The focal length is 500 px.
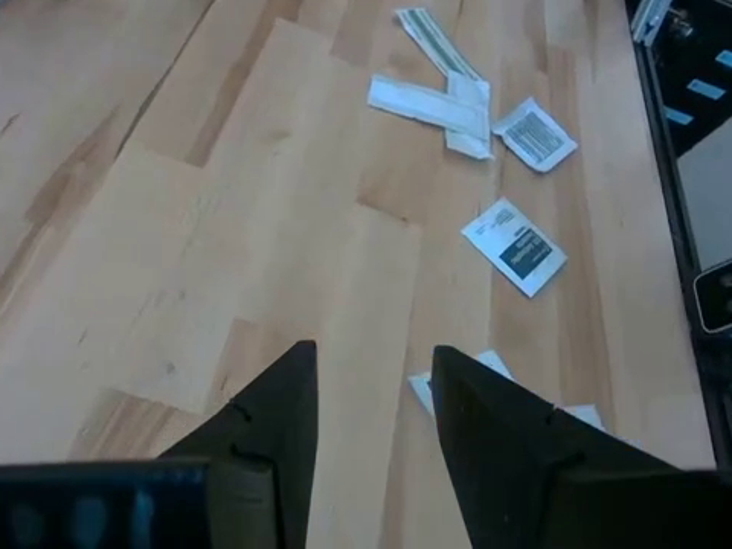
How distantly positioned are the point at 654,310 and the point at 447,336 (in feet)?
0.501

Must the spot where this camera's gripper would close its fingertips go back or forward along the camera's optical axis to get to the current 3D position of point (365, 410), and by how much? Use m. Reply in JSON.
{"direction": "forward", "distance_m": 0.122}

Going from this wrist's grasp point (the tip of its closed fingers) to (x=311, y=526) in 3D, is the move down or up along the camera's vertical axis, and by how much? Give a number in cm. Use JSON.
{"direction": "down", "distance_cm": 8.4}

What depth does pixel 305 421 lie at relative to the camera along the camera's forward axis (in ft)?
0.263

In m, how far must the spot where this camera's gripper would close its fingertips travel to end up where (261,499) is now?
0.058

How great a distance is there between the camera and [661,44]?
0.602m

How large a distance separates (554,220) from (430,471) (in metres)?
0.193

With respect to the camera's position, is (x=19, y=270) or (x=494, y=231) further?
(x=494, y=231)

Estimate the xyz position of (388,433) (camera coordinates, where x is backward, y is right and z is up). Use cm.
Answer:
(-23.0, 1.0, -7.4)

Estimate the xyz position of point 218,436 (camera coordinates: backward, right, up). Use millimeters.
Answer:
(-64, -20, -22)

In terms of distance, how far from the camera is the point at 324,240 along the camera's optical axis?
0.271 metres

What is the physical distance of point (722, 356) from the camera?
0.308 meters

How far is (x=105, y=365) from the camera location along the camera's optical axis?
0.205 meters

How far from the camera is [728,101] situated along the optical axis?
635mm

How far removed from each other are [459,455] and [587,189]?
0.322 m

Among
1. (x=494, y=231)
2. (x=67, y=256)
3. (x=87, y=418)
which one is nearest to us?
(x=87, y=418)

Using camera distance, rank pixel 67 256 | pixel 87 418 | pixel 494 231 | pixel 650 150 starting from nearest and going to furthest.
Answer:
pixel 87 418 < pixel 67 256 < pixel 494 231 < pixel 650 150

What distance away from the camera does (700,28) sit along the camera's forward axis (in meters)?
0.583

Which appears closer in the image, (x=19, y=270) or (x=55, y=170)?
(x=19, y=270)

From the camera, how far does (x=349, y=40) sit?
36.5 cm

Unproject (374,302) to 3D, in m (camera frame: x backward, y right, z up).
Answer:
(-0.262, 0.004, -0.015)

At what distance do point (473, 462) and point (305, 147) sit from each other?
0.249 m

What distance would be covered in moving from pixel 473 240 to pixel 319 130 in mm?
118

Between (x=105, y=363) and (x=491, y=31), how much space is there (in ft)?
1.310

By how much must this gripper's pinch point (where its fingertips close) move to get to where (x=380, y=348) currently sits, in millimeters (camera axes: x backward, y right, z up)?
(-140, 3, -17)

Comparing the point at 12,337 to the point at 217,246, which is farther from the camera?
the point at 217,246

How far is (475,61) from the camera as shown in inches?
15.75
